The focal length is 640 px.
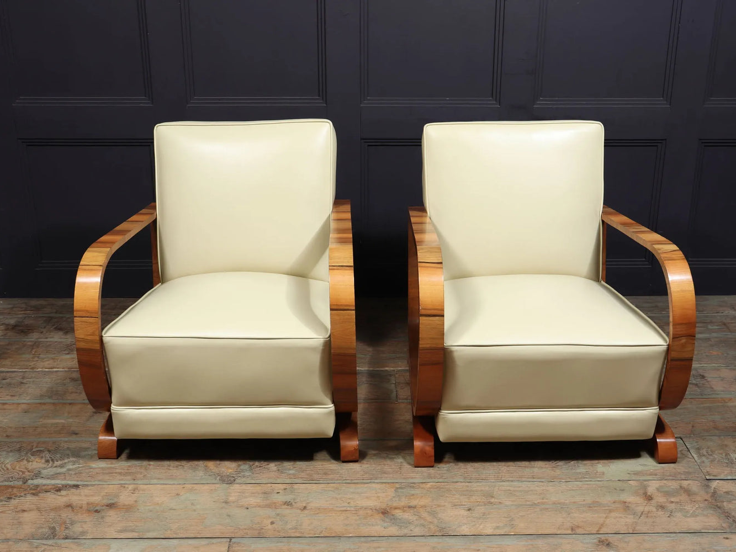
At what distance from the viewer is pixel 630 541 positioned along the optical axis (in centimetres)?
141

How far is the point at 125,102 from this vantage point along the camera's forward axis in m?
2.66

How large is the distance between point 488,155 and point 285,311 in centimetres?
79

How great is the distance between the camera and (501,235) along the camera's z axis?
6.40 feet

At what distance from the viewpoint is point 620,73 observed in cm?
267

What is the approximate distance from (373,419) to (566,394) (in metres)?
0.59

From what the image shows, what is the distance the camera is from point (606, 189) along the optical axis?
2810 mm

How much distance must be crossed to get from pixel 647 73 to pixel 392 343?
5.08 ft

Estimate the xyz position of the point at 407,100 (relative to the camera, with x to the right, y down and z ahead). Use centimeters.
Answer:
(17, -74, 268)

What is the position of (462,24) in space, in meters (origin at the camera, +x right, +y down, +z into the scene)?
(0.38, -1.02, 2.61)

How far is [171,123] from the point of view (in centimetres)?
199

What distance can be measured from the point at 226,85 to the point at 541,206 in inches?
57.2

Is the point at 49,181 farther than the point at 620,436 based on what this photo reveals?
Yes

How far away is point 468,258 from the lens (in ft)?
6.45

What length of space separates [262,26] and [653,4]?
1.59 meters

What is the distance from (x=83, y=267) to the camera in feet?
5.21

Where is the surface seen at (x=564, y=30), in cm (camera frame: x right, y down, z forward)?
(80, -100, 262)

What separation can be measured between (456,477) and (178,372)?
2.46ft

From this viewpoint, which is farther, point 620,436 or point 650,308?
point 650,308

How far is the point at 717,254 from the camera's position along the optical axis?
2909 mm

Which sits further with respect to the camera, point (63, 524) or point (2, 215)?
point (2, 215)
